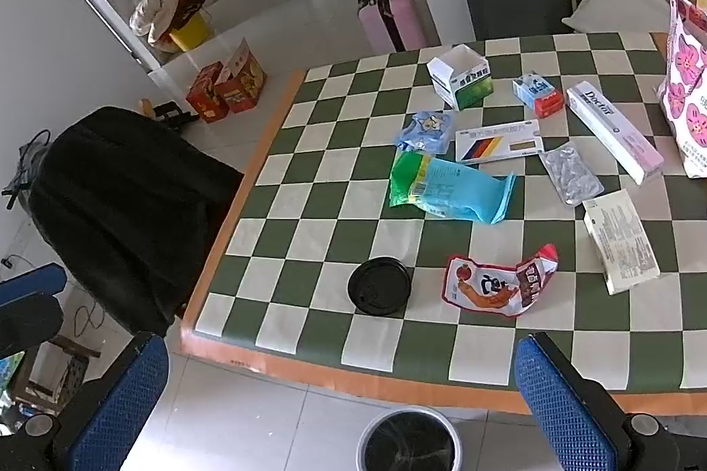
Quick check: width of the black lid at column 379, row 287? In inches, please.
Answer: Somewhere near 3.7 inches.
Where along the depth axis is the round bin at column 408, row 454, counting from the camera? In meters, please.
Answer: 0.965 meters, roughly.
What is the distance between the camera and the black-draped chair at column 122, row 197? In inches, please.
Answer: Estimated at 42.3 inches.
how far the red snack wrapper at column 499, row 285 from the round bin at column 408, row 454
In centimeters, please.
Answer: About 70.4 centimeters apart.
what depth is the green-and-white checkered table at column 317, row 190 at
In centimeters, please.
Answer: 76.3 centimeters, roughly.
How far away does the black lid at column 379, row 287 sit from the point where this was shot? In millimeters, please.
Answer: Somewhere near 588 millimeters.
